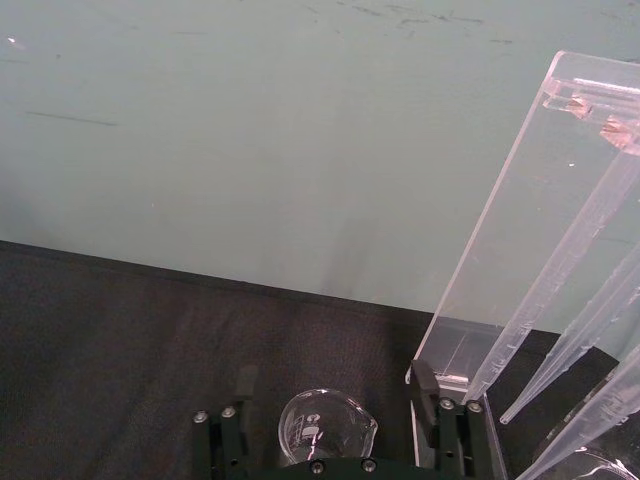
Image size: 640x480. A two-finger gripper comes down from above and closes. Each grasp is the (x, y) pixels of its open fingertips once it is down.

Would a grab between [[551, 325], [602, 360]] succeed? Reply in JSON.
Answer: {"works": true}

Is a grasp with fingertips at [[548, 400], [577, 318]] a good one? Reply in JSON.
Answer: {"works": false, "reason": "blocked"}

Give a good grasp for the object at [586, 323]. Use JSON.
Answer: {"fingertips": [[540, 324], [597, 382]]}

